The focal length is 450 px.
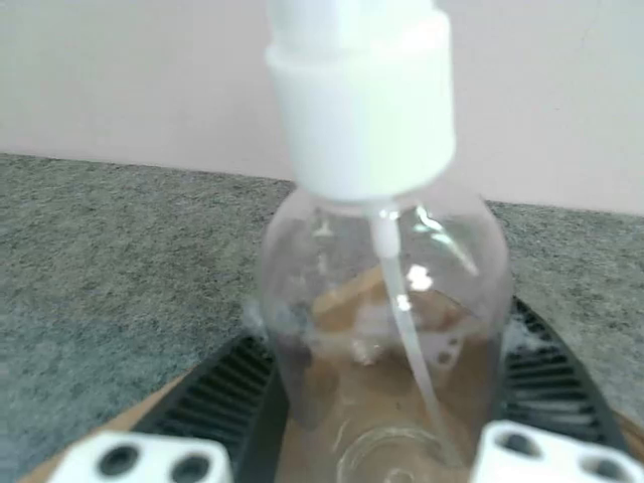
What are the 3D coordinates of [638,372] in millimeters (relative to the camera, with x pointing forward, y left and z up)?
(190, -133, -55)

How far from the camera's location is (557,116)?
0.262 metres

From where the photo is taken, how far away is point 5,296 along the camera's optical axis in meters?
0.243

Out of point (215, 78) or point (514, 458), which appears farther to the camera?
point (215, 78)

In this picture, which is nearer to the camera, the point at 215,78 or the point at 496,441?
the point at 496,441

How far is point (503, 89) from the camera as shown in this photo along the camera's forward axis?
0.850 feet

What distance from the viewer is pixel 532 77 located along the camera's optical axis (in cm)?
25.2

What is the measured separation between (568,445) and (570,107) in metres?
0.236

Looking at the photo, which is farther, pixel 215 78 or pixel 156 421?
pixel 215 78

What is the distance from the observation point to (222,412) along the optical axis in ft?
0.295

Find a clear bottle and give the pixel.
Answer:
[382, 273]

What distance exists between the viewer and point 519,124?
0.885 feet

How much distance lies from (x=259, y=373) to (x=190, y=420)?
1.9cm

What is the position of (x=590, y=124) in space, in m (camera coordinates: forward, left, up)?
(0.260, -0.153, 0.067)

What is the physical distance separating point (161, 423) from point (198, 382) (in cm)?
1.2

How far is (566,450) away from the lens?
72 millimetres

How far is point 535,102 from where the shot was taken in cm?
26.0

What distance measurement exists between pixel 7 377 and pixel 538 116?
306 millimetres
